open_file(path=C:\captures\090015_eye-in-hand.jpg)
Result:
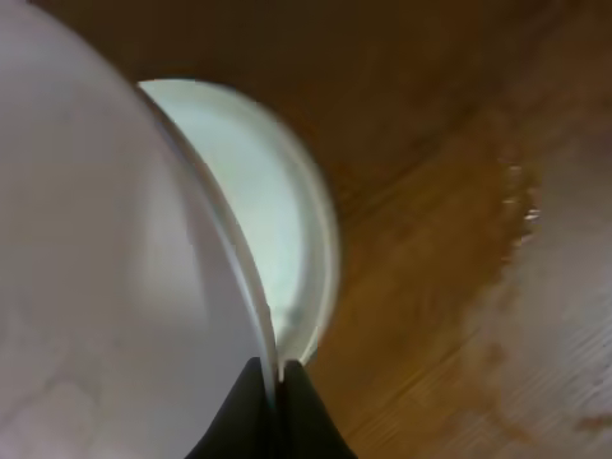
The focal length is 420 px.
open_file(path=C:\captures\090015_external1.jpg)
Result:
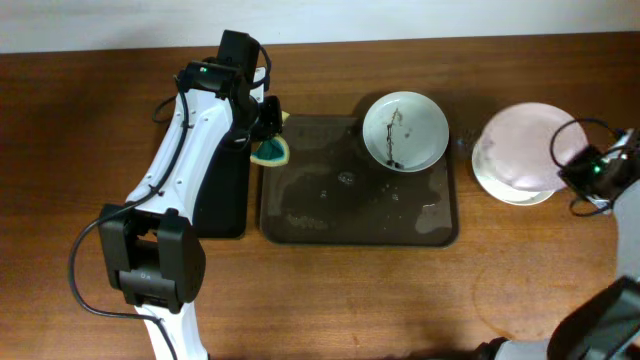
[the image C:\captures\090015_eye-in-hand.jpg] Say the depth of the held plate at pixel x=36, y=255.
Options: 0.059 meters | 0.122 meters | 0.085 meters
0.122 meters
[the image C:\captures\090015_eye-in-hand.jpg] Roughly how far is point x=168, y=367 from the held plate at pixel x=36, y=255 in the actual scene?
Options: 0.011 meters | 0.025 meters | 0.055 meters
0.055 meters
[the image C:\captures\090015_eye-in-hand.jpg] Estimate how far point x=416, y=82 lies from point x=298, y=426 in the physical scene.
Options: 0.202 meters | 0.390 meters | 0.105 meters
0.202 meters
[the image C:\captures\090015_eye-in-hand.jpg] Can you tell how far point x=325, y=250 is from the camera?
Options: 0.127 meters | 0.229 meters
0.229 meters
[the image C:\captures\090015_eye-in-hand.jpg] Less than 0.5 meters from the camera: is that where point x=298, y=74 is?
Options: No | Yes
Yes
